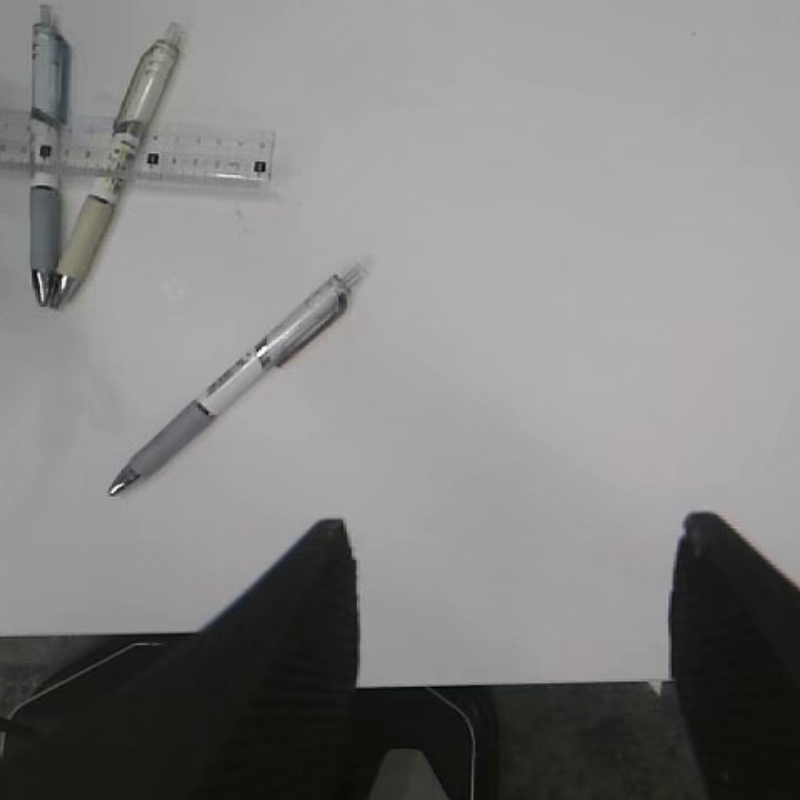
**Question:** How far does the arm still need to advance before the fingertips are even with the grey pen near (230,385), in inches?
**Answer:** Moving straight along its axis, the tool tip reaches the level of the grey pen near (230,385) after 9.4 inches.

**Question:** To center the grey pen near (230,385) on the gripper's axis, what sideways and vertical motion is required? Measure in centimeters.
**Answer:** To center the grey pen near (230,385) on the tool axis, the gripper moves 12.2 centimeters to the left and 8.7 centimeters down.

